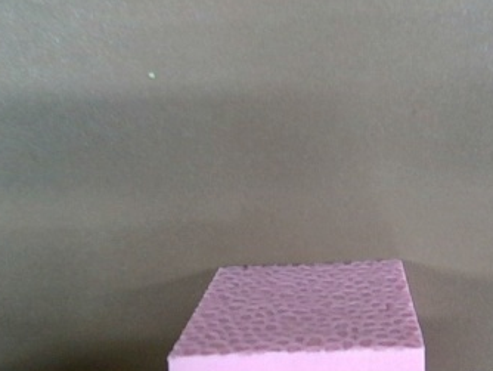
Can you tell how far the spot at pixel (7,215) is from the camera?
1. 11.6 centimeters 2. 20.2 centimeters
2
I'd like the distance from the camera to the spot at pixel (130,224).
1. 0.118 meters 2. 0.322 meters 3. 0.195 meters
3
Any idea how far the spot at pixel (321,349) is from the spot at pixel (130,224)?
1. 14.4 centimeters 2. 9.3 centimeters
2
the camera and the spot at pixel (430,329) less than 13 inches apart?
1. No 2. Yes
2
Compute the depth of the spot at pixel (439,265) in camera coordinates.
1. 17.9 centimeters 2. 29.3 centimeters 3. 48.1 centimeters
1
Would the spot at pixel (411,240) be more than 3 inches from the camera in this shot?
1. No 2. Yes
2
